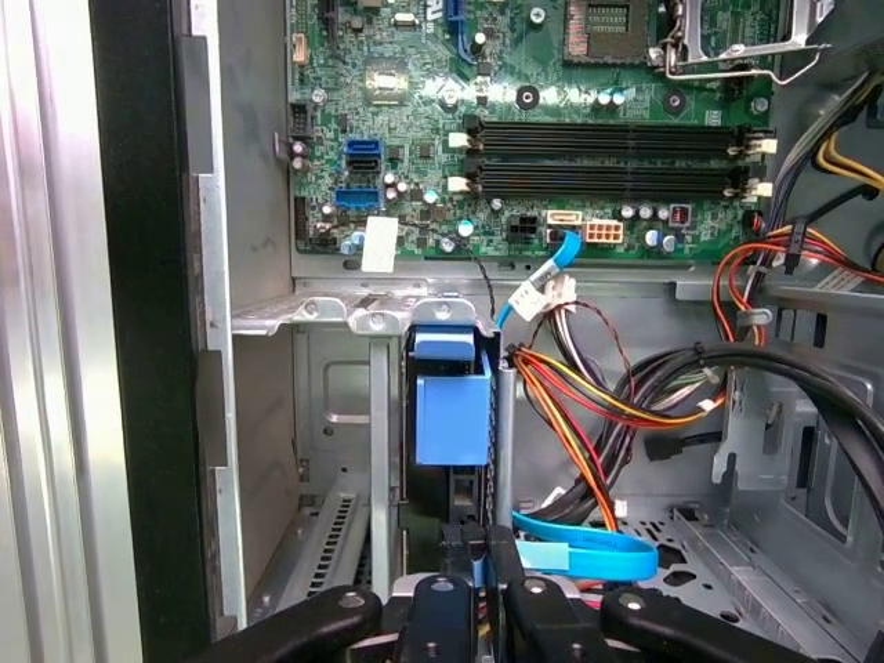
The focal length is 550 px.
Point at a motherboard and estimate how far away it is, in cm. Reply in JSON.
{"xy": [492, 127], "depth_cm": 27.3}
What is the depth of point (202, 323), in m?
0.140
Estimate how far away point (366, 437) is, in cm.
31.7
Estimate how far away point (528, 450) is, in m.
0.320
